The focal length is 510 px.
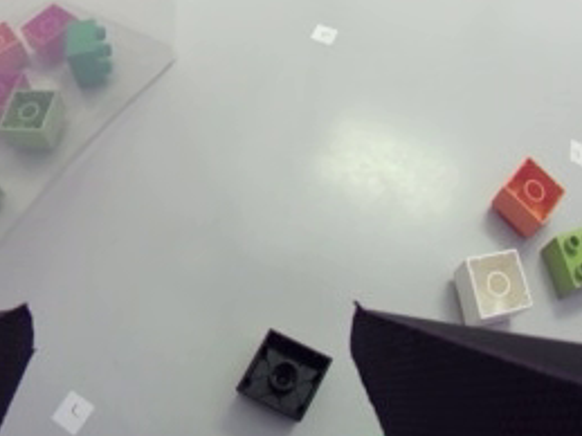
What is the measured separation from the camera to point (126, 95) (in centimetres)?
29.2

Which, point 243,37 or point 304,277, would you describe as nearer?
point 304,277

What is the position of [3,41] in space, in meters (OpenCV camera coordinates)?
(-0.114, -0.072, 0.173)

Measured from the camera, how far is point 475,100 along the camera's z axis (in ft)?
1.048

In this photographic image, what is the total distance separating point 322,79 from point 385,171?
7.5 cm

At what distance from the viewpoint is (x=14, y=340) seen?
89mm

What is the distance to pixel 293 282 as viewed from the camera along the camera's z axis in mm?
258

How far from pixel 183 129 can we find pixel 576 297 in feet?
0.836

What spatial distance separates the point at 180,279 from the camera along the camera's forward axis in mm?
254

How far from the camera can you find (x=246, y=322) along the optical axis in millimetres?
246

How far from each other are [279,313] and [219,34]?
196 millimetres

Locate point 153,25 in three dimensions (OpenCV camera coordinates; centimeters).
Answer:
(-7.6, -11.1, 27.1)

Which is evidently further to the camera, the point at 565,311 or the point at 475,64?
the point at 475,64

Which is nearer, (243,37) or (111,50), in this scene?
(111,50)

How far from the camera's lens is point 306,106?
1.009ft

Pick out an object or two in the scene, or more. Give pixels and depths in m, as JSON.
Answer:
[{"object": "black brick", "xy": [284, 374], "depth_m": 0.222}]

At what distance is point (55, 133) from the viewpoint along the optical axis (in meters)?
0.247

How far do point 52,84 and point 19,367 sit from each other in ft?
0.566
